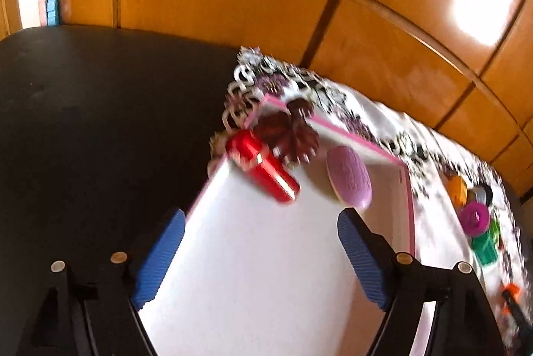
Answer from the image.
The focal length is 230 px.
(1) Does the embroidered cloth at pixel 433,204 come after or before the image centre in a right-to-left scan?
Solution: before
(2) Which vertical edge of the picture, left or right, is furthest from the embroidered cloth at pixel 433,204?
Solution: left
